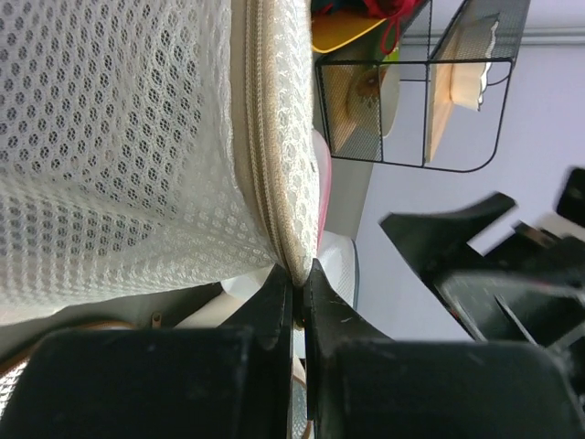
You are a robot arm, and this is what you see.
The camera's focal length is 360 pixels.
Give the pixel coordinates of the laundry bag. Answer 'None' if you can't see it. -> 137,137
